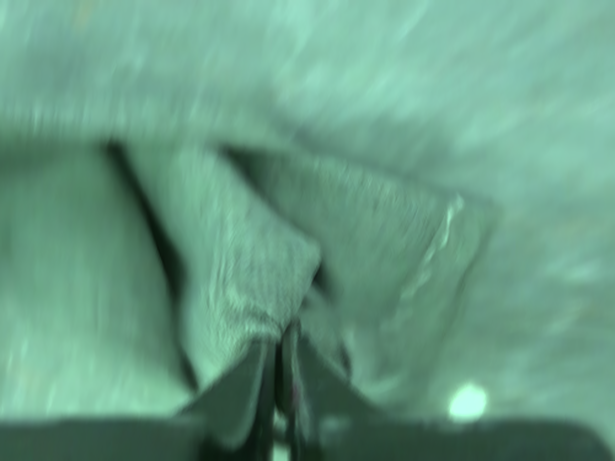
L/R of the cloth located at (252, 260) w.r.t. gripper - left
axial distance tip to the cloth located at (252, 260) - 5.4 cm
